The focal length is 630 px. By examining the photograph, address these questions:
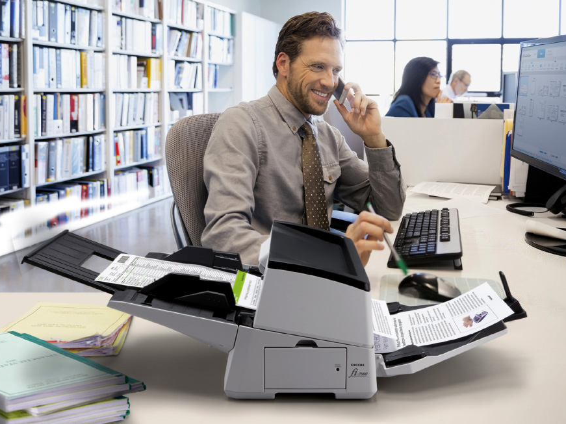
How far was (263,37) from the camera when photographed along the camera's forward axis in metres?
7.70

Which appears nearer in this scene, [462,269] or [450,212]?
[462,269]

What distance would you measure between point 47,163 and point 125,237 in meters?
0.72

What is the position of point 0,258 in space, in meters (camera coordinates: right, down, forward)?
(-1.72, 0.28, 3.89)

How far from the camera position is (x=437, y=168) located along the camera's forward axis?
7.77 ft

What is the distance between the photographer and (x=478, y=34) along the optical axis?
8144 mm

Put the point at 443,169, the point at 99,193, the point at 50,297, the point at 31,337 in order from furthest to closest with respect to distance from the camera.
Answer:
the point at 99,193 > the point at 443,169 > the point at 50,297 > the point at 31,337

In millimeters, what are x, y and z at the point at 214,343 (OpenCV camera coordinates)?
(-79, 153, 729)

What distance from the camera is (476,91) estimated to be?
822 cm

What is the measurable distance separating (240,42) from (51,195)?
11.5 ft

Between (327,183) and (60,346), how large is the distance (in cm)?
110

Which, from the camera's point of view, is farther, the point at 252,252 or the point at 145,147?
the point at 145,147

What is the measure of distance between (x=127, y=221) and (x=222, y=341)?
14.5ft

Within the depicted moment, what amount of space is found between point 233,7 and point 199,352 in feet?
23.3

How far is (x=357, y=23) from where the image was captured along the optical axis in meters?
8.39

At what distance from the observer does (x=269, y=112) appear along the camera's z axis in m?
1.70

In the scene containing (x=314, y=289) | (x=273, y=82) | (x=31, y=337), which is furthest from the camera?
(x=273, y=82)

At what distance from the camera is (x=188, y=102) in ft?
20.8

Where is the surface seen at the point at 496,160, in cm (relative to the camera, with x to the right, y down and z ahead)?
(80, -19, 231)

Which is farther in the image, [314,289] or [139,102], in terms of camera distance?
[139,102]

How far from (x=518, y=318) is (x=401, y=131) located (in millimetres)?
1527

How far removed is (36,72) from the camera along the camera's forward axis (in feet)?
13.5

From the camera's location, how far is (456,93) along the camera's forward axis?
7.35 metres
